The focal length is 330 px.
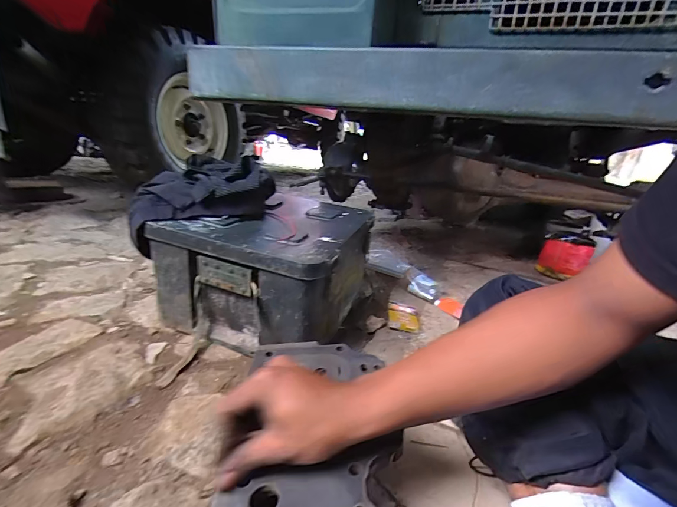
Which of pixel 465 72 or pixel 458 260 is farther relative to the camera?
pixel 458 260

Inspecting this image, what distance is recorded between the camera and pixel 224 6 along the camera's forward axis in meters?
0.738

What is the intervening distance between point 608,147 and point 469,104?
114.1cm

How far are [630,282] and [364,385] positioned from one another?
0.803ft

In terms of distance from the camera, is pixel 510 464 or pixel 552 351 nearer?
pixel 552 351

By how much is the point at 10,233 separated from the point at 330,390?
1.323m

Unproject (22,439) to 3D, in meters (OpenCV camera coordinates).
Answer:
(-0.411, 0.242, 0.432)

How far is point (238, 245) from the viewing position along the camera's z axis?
1.843 feet

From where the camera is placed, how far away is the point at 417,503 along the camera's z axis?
41.7cm

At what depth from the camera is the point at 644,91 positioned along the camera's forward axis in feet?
1.619

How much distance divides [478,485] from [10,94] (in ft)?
5.921

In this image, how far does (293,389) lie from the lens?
289 mm

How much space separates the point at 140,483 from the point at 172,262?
1.159ft

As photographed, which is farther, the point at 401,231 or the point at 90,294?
the point at 401,231

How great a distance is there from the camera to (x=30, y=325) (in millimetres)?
664

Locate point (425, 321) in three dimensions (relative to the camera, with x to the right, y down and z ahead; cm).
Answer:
(21.8, 17.0, 82.9)

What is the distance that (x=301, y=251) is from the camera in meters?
0.576

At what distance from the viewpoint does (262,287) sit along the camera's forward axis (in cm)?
57.7

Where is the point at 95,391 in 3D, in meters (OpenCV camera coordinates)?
(-0.375, 0.214, 0.513)

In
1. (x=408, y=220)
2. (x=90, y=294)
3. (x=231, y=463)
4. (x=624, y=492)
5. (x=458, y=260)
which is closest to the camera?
(x=231, y=463)

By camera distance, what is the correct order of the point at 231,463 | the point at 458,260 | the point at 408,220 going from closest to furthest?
1. the point at 231,463
2. the point at 458,260
3. the point at 408,220

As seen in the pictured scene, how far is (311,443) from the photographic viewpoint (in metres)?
0.271

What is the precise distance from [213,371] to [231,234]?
249mm
